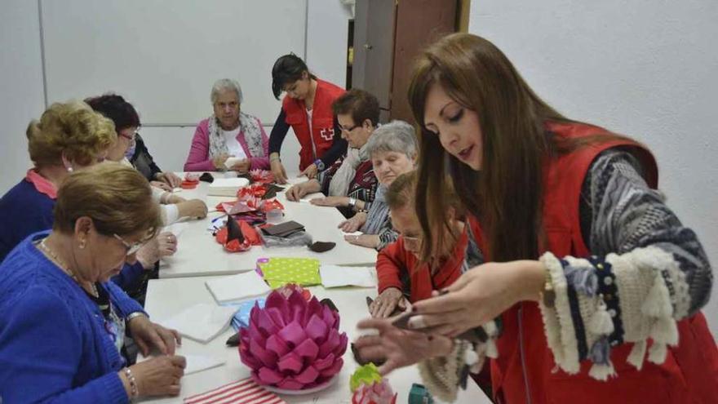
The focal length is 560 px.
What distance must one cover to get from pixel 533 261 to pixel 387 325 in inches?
11.0

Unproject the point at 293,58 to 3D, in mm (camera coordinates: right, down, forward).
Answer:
(-447, -977, 3842)

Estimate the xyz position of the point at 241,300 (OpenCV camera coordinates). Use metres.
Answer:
(-0.42, 0.35, 1.99)

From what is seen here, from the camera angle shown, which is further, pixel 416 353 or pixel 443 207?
pixel 443 207

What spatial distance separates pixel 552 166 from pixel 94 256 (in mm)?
1087

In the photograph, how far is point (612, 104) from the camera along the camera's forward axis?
6.89ft

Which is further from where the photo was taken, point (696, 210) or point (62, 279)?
point (696, 210)

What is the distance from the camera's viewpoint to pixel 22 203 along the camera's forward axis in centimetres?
209

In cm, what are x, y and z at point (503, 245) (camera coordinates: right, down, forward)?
(29, 9, 113)

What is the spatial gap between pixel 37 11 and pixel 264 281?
4.37 metres

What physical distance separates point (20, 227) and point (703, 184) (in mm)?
2365

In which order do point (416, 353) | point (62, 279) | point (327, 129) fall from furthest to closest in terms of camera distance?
point (327, 129)
point (62, 279)
point (416, 353)

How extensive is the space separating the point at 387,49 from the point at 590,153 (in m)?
3.79

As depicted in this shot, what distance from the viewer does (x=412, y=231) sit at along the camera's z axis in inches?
77.2

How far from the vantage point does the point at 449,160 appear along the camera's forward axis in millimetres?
1331

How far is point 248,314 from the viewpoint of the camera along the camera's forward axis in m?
1.82

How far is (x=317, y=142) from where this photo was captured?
13.5 feet

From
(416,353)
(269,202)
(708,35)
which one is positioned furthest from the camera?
(269,202)

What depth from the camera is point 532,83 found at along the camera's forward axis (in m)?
2.62

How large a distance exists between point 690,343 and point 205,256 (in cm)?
190

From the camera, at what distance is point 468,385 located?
4.83ft

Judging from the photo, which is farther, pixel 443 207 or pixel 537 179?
pixel 443 207

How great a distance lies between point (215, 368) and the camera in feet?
5.05
